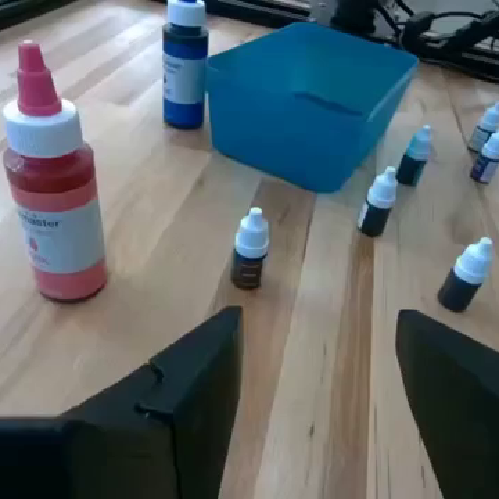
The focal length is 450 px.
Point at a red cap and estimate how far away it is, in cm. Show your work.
Location: (39, 101)
Endpoints: (37, 44), (40, 115)
Size in pixels = sqrt((40 - 37)^2 + (115 - 44)^2) = 71 px
Physical size: about 2.5 cm
Distance from the camera = focal length * physical size / size in pixels = 450 * 2.5 / 71 = 15.8 cm
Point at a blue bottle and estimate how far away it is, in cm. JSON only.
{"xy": [187, 42], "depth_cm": 33.0}
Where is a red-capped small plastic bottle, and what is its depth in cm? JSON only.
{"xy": [49, 157], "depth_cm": 17.4}
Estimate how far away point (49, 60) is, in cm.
43.4
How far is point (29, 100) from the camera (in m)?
0.165
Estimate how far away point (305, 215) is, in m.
0.313
